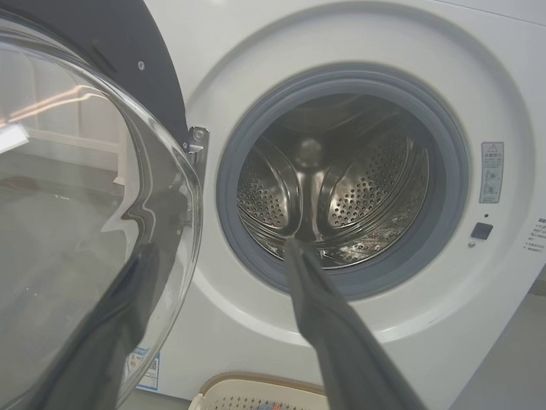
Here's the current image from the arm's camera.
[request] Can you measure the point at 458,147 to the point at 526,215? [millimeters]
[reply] Somewhere around 123mm.
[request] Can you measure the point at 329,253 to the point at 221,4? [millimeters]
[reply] Somewhere around 373mm.
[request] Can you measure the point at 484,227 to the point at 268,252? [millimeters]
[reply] Somewhere around 289mm.
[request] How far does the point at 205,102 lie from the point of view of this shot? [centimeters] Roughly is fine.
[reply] It's 38cm away.
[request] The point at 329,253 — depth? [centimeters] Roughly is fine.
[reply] 52cm from the camera.
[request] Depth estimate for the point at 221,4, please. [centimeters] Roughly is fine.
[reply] 34cm or so.
